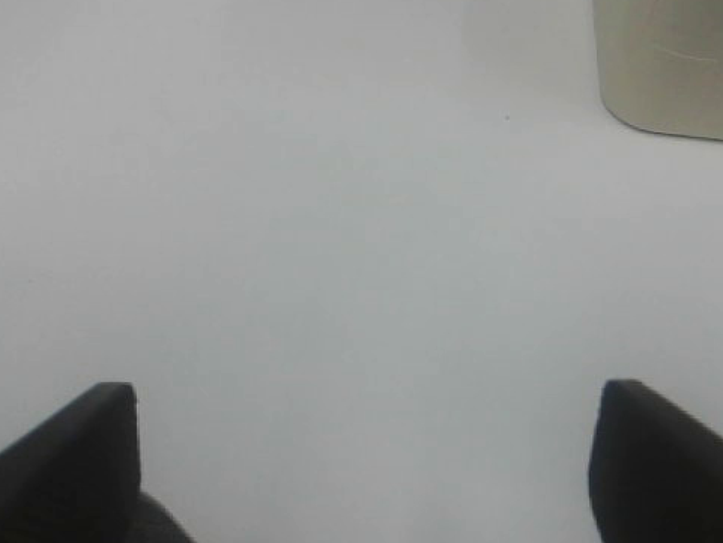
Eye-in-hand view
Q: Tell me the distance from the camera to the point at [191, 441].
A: 33.3 cm or so.
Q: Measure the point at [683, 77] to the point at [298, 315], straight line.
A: Roughly 22.3 cm in a straight line.
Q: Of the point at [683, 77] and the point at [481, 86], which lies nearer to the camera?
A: That would be the point at [683, 77].
